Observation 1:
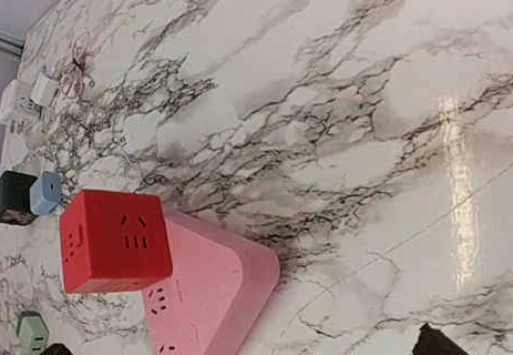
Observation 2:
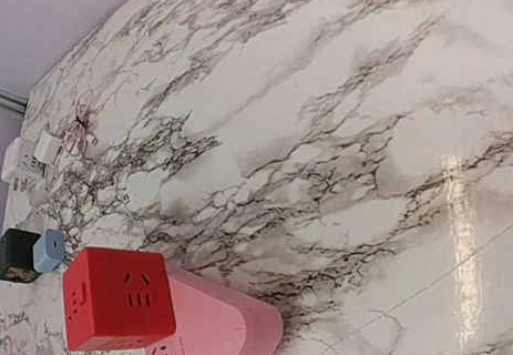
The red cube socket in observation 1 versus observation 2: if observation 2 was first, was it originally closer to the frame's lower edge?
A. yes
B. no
A. yes
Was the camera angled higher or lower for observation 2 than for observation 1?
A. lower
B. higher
B. higher
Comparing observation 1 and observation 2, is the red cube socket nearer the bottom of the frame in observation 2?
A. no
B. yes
B. yes
